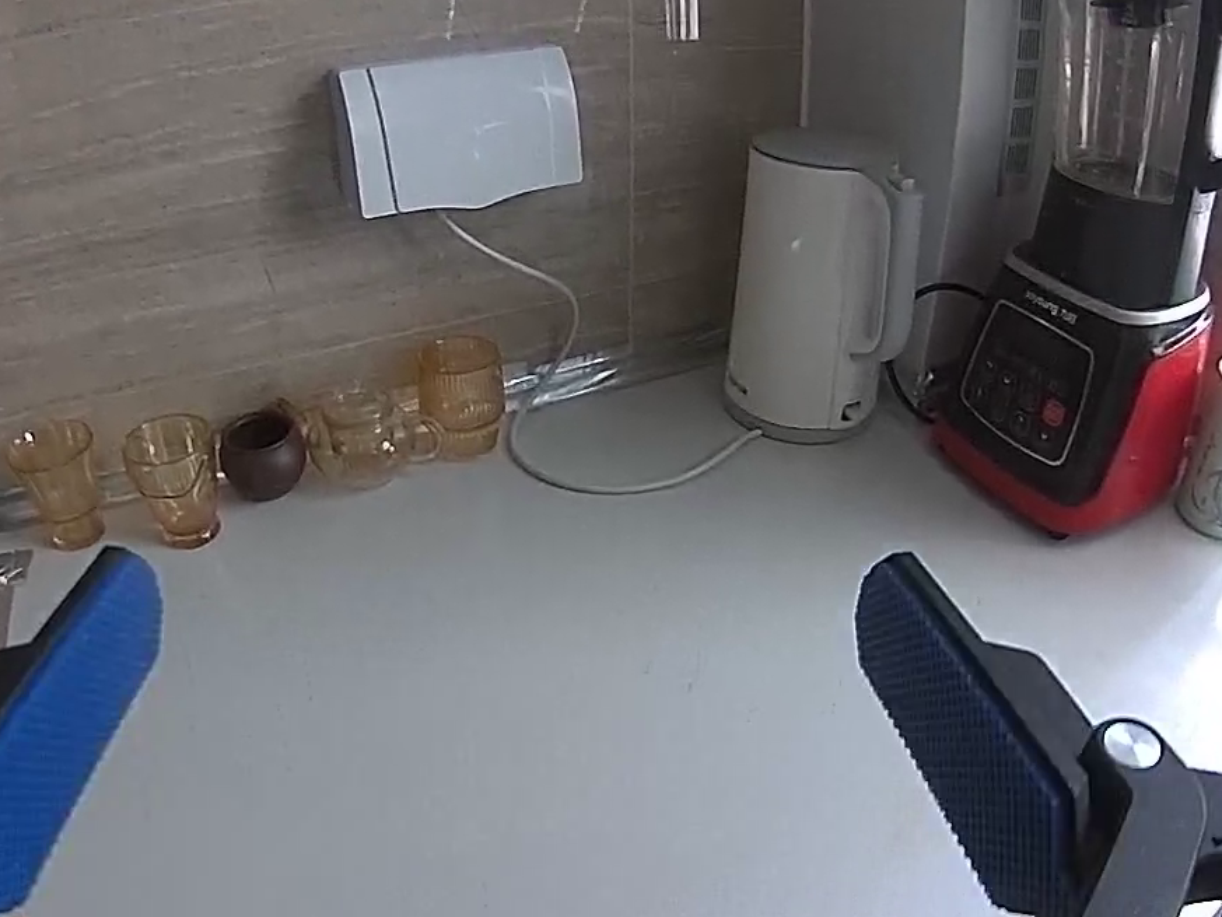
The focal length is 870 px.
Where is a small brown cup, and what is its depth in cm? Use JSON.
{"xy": [262, 454], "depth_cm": 66.0}
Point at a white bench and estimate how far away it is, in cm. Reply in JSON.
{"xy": [465, 765], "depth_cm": 44.8}
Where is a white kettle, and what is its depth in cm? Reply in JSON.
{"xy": [815, 305], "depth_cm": 67.4}
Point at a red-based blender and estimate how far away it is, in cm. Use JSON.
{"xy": [1105, 291], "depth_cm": 53.1}
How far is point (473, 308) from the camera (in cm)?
76.0
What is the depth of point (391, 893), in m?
0.37
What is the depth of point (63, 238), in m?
0.60
